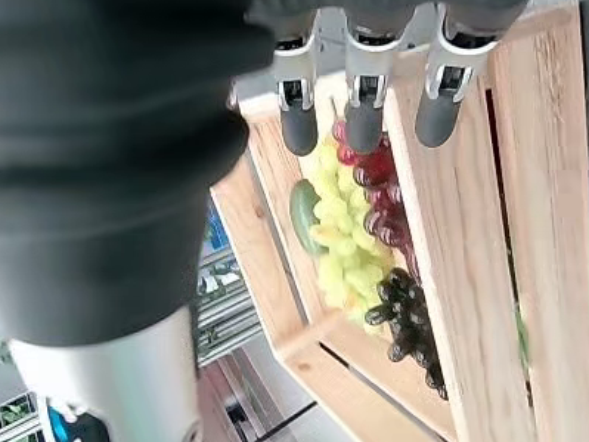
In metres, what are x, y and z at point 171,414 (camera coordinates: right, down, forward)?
(-0.022, 0.034, 0.080)

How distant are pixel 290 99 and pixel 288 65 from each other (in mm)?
17

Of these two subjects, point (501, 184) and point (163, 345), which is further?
point (501, 184)

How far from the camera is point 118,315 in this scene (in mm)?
67

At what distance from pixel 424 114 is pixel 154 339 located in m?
0.131

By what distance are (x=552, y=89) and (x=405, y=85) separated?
0.322 ft

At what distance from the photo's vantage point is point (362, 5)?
0.084 meters

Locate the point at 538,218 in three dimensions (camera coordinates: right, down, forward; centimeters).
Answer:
(13.8, -0.1, 26.3)

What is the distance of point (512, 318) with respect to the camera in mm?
272

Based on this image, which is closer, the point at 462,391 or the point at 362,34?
the point at 362,34

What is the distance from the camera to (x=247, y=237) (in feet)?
1.862

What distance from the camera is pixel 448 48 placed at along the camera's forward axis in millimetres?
132

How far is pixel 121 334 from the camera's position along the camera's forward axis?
6.9cm

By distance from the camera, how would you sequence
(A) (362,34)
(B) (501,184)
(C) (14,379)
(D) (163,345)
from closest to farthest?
(D) (163,345) < (A) (362,34) < (B) (501,184) < (C) (14,379)

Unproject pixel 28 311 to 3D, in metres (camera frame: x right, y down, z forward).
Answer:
(-0.037, 0.013, 0.065)

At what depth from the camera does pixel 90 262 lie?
2.43 inches

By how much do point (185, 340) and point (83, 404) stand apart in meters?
0.019

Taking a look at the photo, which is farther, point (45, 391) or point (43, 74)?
point (45, 391)

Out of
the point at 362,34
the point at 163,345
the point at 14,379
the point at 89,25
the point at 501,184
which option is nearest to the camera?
the point at 89,25

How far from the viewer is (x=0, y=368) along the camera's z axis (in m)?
1.152

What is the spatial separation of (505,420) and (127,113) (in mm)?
306

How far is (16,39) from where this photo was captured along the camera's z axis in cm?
4.7

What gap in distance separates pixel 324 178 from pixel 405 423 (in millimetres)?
268
